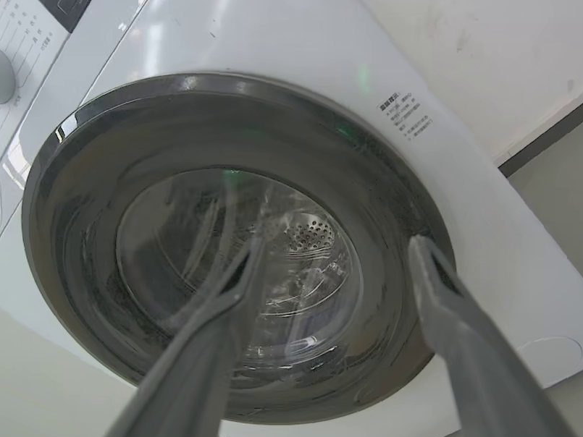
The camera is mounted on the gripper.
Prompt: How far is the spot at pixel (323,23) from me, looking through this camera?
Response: roughly 314mm

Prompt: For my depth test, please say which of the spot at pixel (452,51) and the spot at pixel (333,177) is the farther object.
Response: the spot at pixel (452,51)

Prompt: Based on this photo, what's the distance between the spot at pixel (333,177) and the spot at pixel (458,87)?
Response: roughly 680mm

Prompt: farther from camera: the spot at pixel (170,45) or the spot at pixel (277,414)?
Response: the spot at pixel (277,414)

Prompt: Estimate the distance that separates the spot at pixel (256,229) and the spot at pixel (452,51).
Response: roughly 680mm

